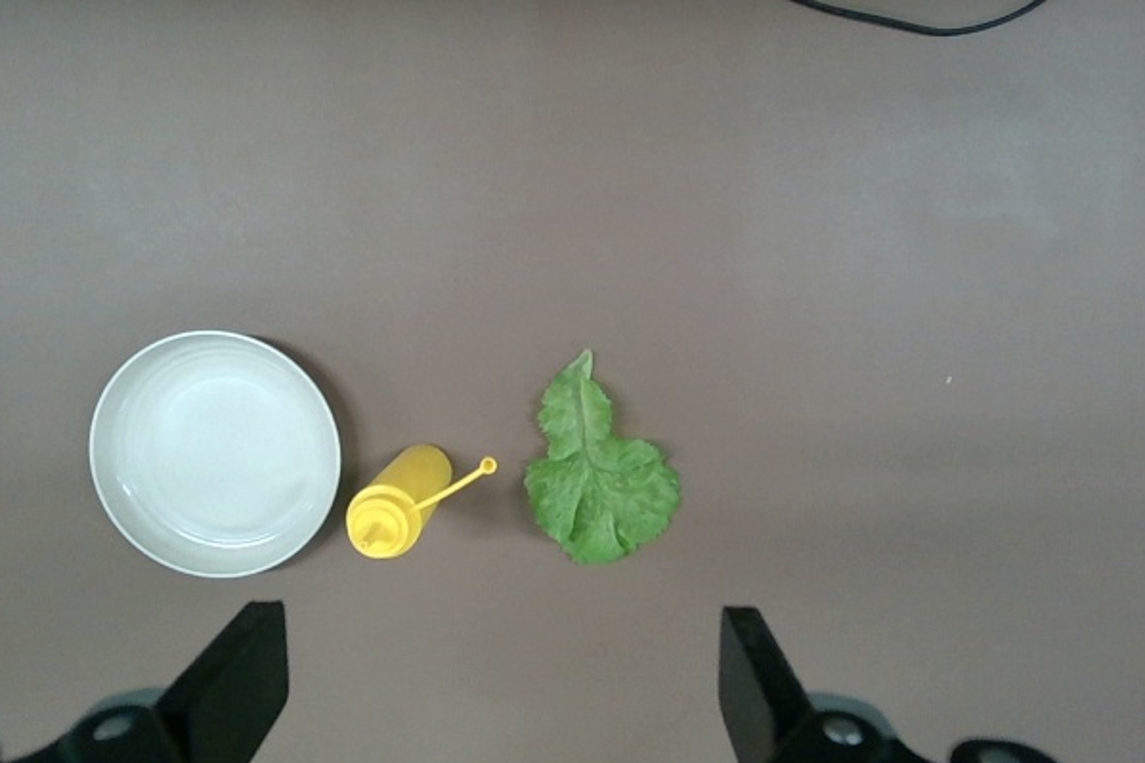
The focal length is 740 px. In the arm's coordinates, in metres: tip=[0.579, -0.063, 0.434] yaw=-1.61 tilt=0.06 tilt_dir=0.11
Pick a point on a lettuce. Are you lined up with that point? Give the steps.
Lettuce: pixel (604, 477)
Where the gripper would land: (545, 397)
Gap right in the picture ~ 0.047 m
Gap up in the picture ~ -0.064 m
Picture right, in the arm's axes = (cos(yaw), sin(yaw)) = (cos(-1.61), sin(-1.61)) = (-0.039, -0.999)
Picture up, in the arm's axes = (-sin(yaw), cos(yaw)) = (0.999, -0.039)
Move = gap right * picture right + gap up * picture up = 0.047 * (-0.039, -0.999) + (-0.064) * (0.999, -0.039) = (-0.066, -0.044) m
Goal = tip + move = (0.579, -0.063) + (-0.066, -0.044) = (0.513, -0.107) m
Length of the move = sqrt((-0.066)**2 + (-0.044)**2) = 0.079 m
Lined up (within 0.02 m)? 0.079 >= 0.02, so no
